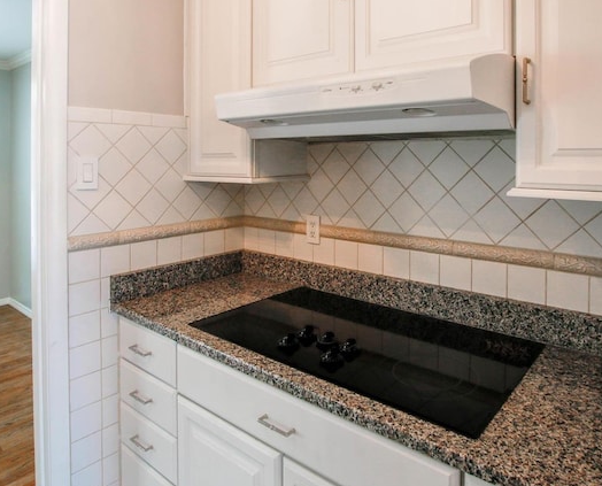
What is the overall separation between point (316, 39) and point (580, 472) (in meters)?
1.21

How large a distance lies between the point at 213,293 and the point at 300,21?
1.01 meters

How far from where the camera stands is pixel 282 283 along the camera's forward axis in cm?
192

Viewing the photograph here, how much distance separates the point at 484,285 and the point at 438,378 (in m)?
0.43

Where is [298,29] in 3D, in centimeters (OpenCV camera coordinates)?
(-1, -65, 137)

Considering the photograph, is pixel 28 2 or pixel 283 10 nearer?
pixel 283 10

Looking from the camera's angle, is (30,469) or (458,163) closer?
(458,163)

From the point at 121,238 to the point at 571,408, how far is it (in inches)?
58.0

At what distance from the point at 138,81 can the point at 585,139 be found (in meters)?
1.47

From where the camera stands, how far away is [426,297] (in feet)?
4.83

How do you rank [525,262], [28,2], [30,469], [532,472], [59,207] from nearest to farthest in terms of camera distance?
[532,472] < [525,262] < [59,207] < [30,469] < [28,2]

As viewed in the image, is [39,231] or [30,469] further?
[30,469]

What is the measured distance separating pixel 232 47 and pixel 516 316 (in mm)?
1287

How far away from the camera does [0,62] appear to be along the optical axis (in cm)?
440

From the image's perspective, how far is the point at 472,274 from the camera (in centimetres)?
138

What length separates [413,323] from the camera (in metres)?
1.43

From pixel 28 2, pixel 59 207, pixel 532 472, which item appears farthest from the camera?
pixel 28 2

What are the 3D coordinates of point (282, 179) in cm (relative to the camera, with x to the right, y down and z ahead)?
(-7, -24, 169)

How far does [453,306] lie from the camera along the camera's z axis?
55.7 inches

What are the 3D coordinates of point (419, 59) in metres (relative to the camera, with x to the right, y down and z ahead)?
(0.30, -0.46, 1.11)

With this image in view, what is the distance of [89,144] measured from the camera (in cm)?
156

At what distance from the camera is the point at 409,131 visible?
1.19 m

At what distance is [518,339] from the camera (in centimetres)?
127
